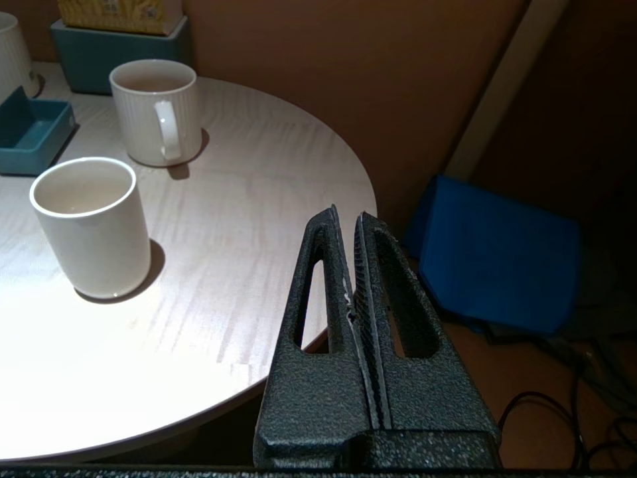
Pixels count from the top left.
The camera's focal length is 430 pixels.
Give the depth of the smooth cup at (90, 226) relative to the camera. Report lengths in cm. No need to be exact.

30 cm

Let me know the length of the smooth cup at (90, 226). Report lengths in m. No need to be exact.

0.12 m

